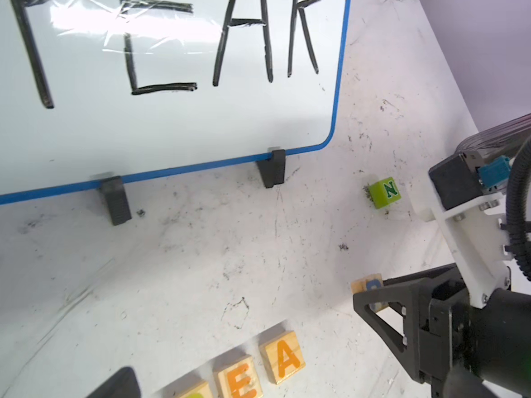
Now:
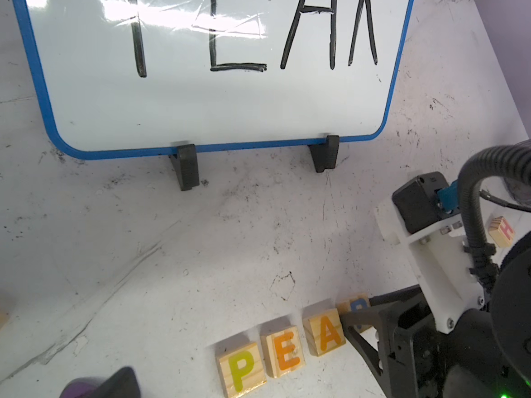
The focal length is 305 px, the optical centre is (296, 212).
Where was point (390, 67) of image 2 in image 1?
[333, 76]
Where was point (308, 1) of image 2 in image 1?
[235, 14]
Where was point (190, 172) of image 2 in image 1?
[119, 205]
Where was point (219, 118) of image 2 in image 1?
[148, 144]
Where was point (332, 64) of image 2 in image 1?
[270, 77]
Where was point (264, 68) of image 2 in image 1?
[194, 87]
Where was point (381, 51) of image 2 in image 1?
[322, 60]
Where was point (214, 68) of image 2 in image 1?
[135, 91]
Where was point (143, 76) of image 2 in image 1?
[50, 107]
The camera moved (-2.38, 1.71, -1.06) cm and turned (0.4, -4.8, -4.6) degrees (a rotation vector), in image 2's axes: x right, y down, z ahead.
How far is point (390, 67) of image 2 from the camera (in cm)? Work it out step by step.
In image 1: (333, 76)
Lens distortion: small, but non-square pixels can throw off triangulation
Depth by eye: about 30.9 cm
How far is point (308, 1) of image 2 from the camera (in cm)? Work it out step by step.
In image 1: (235, 14)
Lens distortion: small, but non-square pixels can throw off triangulation
Depth by eye: about 24.0 cm
